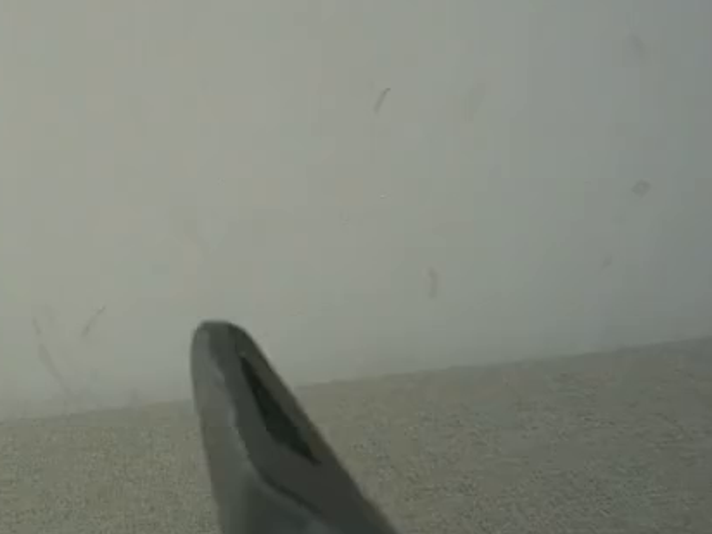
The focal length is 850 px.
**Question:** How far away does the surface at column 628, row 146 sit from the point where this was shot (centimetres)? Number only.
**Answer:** 60.9

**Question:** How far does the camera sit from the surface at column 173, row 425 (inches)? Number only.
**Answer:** 17.2

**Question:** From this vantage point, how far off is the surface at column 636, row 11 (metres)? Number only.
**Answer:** 0.570

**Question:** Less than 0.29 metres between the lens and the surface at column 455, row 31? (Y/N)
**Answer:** N

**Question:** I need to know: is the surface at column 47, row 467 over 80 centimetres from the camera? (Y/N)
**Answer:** N

